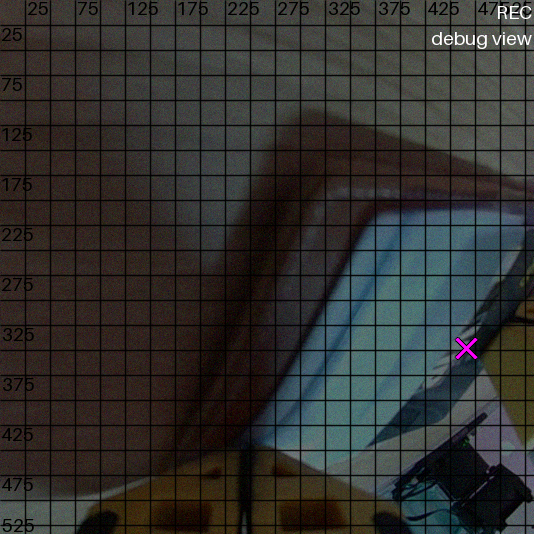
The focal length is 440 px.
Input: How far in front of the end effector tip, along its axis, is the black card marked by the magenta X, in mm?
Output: 29 mm forward.
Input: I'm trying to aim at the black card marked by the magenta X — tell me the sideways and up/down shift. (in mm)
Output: 67 mm right and 5 mm up in the end effector's frame.
